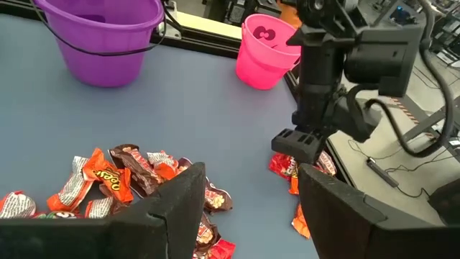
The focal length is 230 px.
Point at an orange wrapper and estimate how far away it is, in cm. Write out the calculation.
Pixel: (101, 171)
Edge pixels: (88, 161), (130, 189)
Apparent size = sqrt((130 - 88)^2 + (189 - 161)^2) = 50 px
Real size ≈ 5.8 cm
Distance = focal length * real size / apparent size = 230 * 5.8 / 50 = 26.7 cm
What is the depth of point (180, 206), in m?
0.066
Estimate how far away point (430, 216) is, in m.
1.783
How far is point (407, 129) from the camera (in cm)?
259.9
